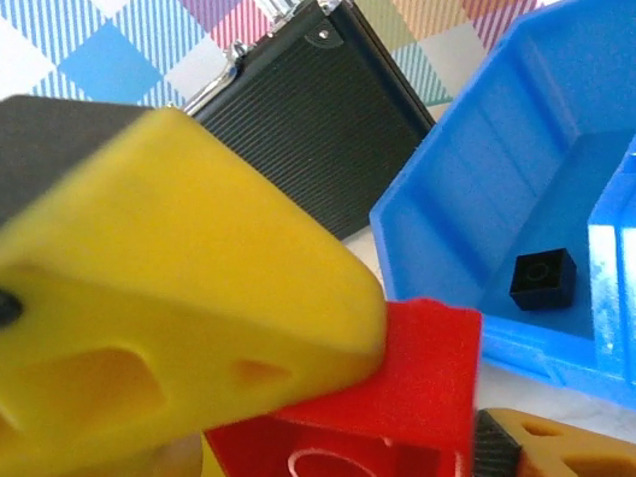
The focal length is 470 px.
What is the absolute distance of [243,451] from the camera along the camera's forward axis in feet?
0.199

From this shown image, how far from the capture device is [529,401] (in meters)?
0.265

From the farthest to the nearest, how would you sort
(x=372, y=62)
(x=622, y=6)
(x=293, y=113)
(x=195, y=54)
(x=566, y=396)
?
(x=195, y=54) → (x=293, y=113) → (x=372, y=62) → (x=622, y=6) → (x=566, y=396)

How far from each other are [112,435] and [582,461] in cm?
6.5

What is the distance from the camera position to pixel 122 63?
0.606m

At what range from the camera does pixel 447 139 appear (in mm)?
319

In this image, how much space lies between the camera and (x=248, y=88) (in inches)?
16.46

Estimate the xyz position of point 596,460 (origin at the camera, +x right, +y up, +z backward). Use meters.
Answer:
(0.042, -0.033, -0.068)

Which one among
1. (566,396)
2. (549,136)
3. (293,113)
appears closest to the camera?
(566,396)

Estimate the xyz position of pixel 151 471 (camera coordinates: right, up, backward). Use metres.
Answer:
(-0.025, -0.035, -0.069)

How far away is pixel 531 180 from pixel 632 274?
206 millimetres

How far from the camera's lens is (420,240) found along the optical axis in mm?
310

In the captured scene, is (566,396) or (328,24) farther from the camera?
(328,24)

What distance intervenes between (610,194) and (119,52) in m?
0.597

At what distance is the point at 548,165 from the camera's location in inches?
14.63

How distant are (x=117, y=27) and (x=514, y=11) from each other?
1.529 ft

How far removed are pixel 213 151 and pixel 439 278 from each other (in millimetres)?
283

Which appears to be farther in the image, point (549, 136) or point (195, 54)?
point (195, 54)

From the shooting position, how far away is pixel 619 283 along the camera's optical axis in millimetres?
175

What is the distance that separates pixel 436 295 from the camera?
31.9 cm

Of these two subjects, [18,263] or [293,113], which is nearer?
[18,263]

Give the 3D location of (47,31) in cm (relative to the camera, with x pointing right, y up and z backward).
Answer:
(-31.5, 24.0, -56.4)

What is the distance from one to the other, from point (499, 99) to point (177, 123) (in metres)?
0.335
